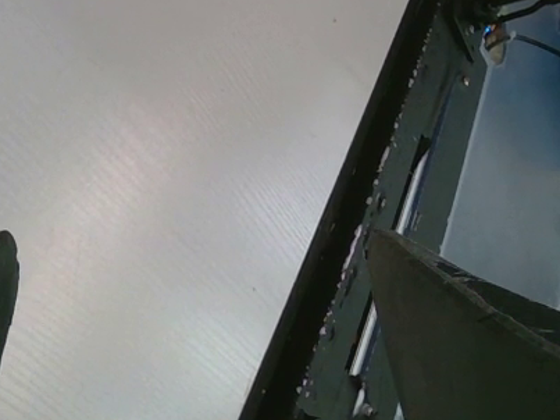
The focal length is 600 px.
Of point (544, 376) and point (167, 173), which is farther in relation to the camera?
point (167, 173)

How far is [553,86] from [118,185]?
0.791m

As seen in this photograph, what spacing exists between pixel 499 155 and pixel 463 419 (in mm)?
643

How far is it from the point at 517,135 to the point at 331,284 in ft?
1.428

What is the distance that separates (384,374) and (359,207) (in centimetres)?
12.5

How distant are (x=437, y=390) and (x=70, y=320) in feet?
0.613

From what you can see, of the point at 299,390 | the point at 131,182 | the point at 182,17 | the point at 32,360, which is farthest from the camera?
the point at 299,390

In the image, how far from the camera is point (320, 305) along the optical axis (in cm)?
41.6

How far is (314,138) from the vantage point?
41.7cm

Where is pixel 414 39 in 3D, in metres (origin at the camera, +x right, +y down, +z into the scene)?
(0.121, -0.157, 0.561)

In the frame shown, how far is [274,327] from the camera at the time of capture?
373 mm

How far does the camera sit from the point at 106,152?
276mm

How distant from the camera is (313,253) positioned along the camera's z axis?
0.414 metres

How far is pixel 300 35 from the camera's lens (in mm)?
410

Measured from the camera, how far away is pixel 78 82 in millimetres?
264

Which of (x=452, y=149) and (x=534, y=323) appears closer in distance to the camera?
(x=534, y=323)

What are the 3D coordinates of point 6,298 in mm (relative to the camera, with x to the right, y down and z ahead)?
(-64, 21, 134)

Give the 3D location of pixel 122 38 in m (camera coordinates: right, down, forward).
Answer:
(-0.078, -0.085, 0.286)

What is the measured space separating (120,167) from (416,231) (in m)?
0.309

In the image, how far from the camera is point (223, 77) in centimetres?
34.5

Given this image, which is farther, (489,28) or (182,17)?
(489,28)

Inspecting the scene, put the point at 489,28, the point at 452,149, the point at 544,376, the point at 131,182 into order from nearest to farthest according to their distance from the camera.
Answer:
the point at 544,376 → the point at 131,182 → the point at 452,149 → the point at 489,28

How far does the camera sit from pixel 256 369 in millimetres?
356
